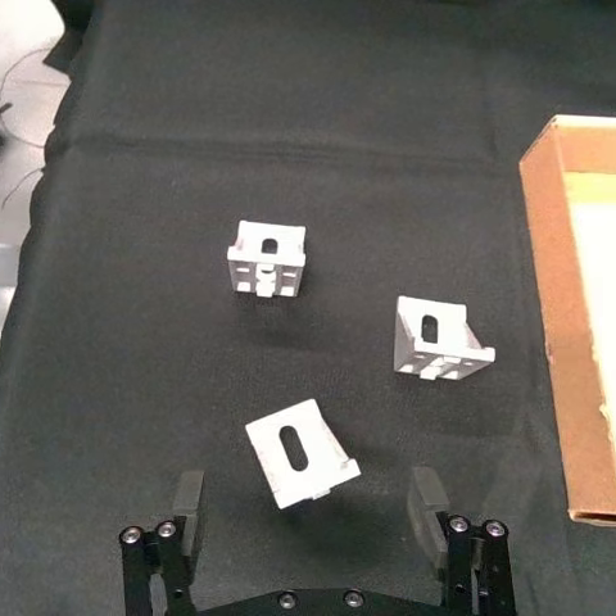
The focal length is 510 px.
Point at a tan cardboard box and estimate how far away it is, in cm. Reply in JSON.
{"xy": [599, 176], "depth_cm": 29.8}
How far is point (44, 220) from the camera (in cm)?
27.8
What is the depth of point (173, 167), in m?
0.290
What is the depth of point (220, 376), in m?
0.250
